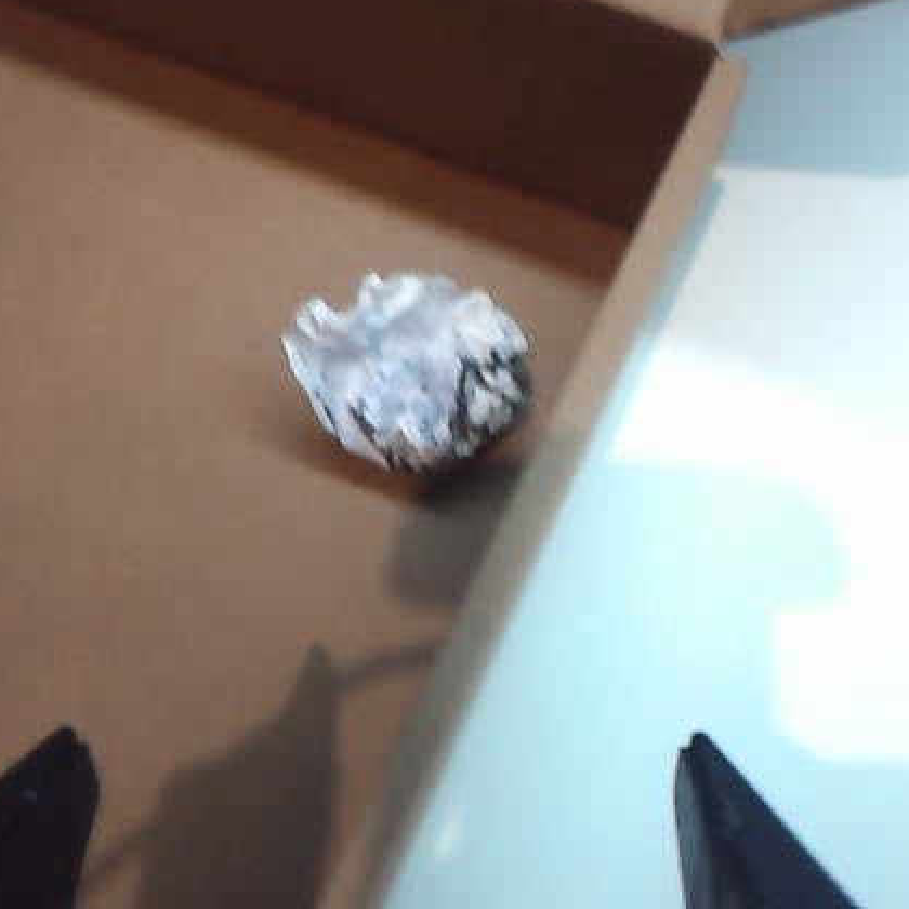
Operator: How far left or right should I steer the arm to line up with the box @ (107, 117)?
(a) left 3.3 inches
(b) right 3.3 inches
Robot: a
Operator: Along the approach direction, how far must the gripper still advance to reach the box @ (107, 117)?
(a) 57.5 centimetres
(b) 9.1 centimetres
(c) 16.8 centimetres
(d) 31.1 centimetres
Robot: c
